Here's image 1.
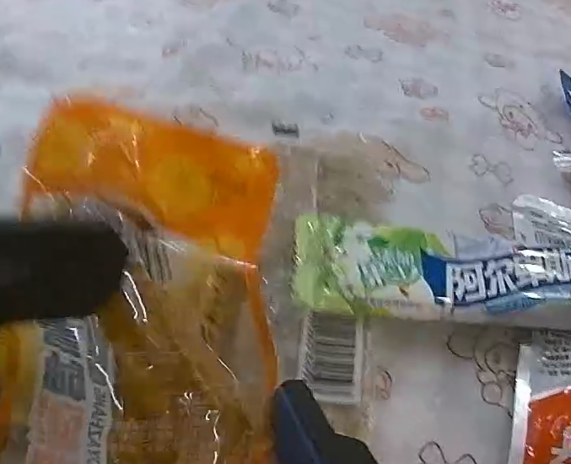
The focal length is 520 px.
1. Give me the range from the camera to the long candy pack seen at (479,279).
It's about 156 millimeters away.
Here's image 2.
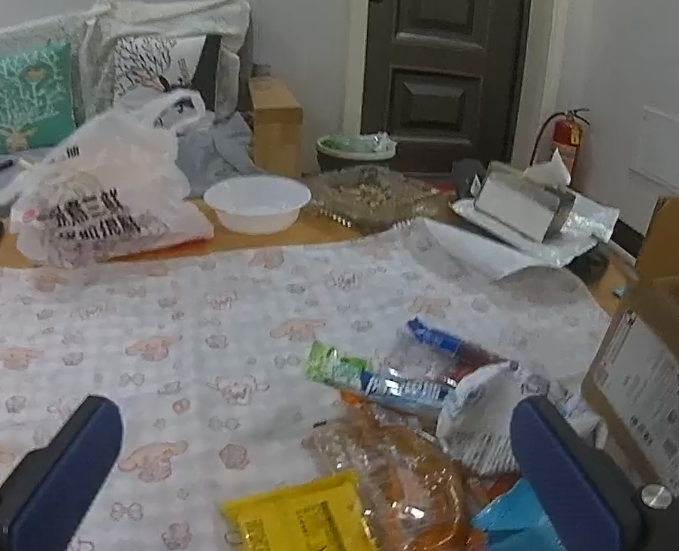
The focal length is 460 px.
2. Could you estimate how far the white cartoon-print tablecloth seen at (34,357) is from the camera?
348 millimeters from the camera.
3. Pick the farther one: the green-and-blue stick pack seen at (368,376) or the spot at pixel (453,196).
Probably the spot at pixel (453,196).
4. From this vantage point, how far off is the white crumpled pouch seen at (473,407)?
Approximately 289 millimeters.
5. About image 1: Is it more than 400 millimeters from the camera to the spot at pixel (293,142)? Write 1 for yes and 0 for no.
0
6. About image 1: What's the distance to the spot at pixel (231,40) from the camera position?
275 millimeters from the camera.
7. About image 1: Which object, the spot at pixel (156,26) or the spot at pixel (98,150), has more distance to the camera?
The spot at pixel (156,26) sits farther back.
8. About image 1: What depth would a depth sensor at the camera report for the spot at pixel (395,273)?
Depth: 154 millimeters.
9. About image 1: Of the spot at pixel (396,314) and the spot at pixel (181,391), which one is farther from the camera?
It's the spot at pixel (396,314).
